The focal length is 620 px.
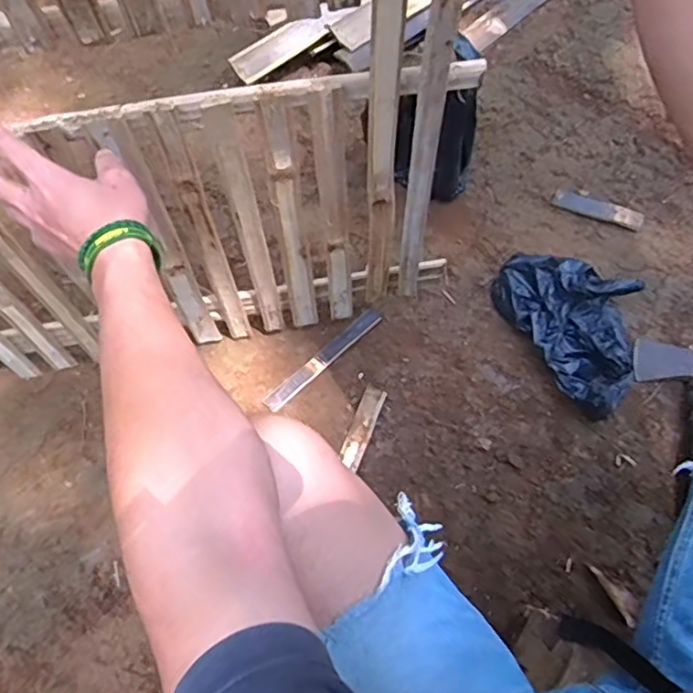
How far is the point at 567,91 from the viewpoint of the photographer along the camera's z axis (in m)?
1.090

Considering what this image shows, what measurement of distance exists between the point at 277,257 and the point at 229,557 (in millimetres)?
489

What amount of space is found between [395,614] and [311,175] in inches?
16.58

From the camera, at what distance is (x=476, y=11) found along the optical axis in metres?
1.188

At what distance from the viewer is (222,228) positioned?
679mm

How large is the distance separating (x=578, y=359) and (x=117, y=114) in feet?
2.146

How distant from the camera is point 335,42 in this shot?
106.7cm

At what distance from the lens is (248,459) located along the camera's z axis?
34.2cm

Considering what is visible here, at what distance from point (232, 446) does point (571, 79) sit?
103.5cm

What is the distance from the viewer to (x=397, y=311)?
91.7cm

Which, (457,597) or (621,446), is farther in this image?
(621,446)

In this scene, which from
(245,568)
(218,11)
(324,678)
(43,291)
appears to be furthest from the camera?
(43,291)

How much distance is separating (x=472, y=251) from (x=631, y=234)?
0.250 m

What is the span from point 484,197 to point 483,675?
0.752m

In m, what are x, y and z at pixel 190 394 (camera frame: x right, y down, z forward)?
(-0.089, 0.028, 0.356)

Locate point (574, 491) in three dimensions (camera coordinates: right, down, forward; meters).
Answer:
(0.299, 0.190, 0.813)

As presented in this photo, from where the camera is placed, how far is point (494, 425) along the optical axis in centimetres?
84.6

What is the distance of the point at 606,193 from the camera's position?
1.004m

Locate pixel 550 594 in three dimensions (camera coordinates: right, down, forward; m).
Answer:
(0.250, 0.304, 0.760)

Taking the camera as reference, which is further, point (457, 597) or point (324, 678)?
point (457, 597)

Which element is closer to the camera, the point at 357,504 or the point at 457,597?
the point at 357,504

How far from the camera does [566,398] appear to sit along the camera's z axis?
86.0 cm

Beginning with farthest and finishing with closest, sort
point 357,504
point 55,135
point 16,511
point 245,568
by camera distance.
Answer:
1. point 16,511
2. point 55,135
3. point 357,504
4. point 245,568
